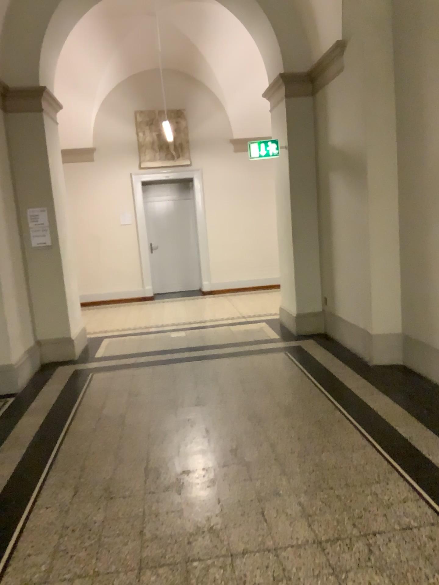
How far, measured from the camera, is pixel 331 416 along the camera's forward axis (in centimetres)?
349

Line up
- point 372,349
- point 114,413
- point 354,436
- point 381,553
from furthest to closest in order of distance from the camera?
1. point 372,349
2. point 114,413
3. point 354,436
4. point 381,553

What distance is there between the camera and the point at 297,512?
7.95 feet

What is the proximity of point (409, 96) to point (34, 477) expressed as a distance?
12.8ft

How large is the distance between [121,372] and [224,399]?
1336 millimetres

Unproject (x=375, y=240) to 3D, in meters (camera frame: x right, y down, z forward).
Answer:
(1.42, -0.42, 4.46)

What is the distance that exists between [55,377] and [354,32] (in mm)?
4275

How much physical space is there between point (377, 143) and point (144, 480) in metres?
3.34

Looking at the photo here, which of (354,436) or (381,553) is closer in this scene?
(381,553)

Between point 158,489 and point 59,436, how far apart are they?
3.68 ft

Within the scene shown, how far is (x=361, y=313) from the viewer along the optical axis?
15.5 feet

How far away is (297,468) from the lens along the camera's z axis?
9.27 feet

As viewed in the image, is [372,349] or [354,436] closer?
[354,436]

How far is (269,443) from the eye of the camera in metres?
3.16

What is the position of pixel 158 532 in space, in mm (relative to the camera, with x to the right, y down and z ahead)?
(-291, 1181, 2348)

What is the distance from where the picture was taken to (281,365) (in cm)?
471

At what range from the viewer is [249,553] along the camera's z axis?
2.16 meters

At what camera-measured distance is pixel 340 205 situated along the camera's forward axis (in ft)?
16.1

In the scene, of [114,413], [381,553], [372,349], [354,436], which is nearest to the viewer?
[381,553]

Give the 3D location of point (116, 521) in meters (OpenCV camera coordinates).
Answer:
(-0.51, 1.18, 2.46)

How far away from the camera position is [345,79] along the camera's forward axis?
15.2 ft

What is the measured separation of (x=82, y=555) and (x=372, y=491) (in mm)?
1463
